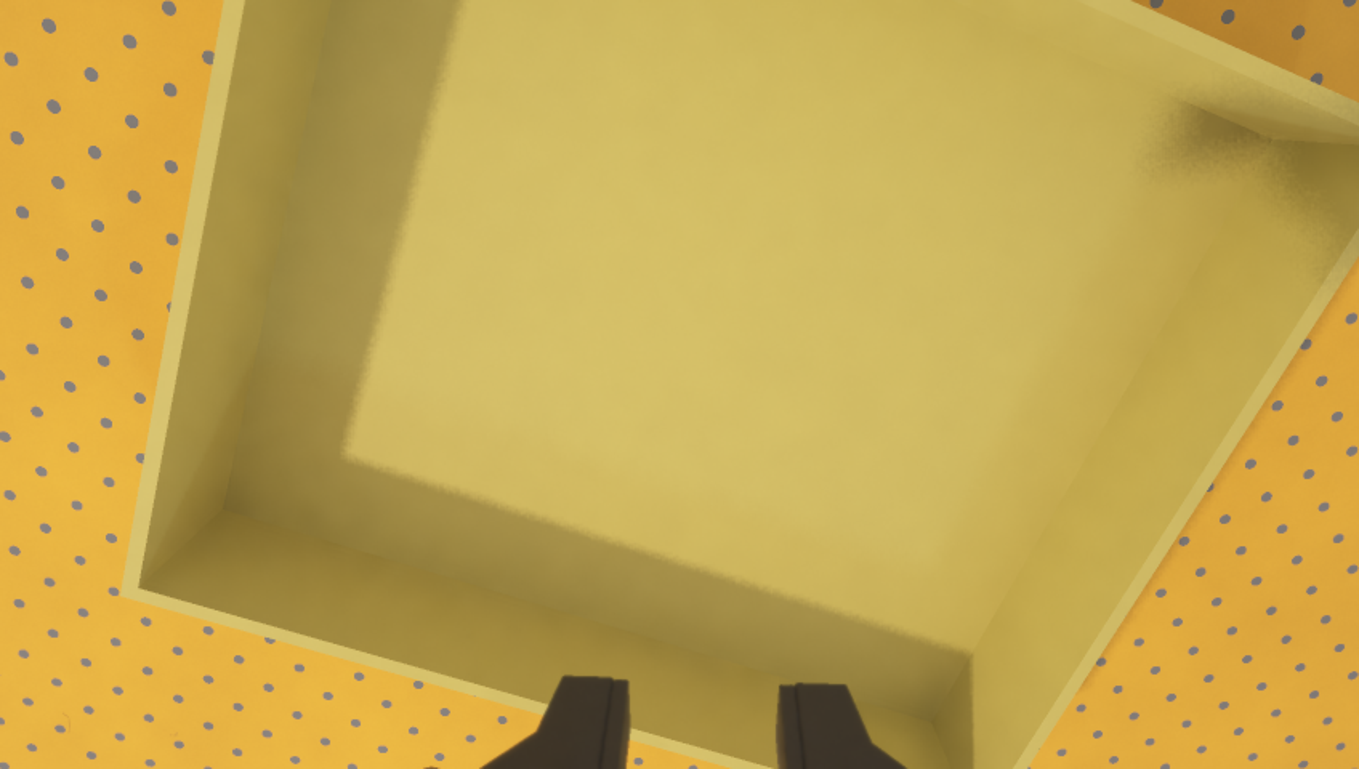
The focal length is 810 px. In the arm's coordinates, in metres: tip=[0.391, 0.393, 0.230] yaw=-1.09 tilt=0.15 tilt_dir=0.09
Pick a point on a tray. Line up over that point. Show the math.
Tray: pixel (726, 345)
Spot straight below the gripper: (681, 378)
Gap right in the image ≈ 0.014 m
Gap up in the image ≈ 0.011 m
Image right, in the arm's axes = (cos(yaw), sin(yaw)) = (cos(-1.09), sin(-1.09)) = (0.462, -0.887)
Image up, in the arm's axes = (-sin(yaw), cos(yaw)) = (0.887, 0.462)
Move = gap right · image right + gap up · image up = 0.014 · (0.462, -0.887) + 0.011 · (0.887, 0.462) = (0.016, -0.007) m
Goal = tip + move = (0.391, 0.393) + (0.016, -0.007) = (0.407, 0.386) m
Length of the move = √(0.016² + (-0.007)²) = 0.017 m
Lined up before moving (within 0.02 m)? 0.017 < 0.02, so yes
